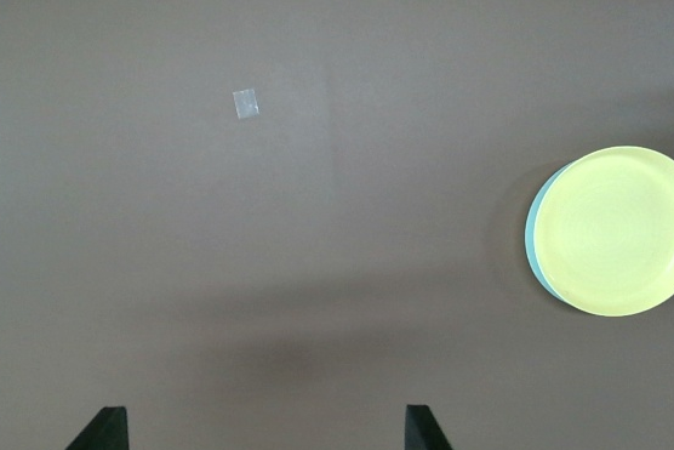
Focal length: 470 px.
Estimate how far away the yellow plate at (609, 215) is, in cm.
52.9
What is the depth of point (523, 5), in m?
0.510
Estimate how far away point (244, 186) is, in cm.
53.8
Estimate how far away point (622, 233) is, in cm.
52.5
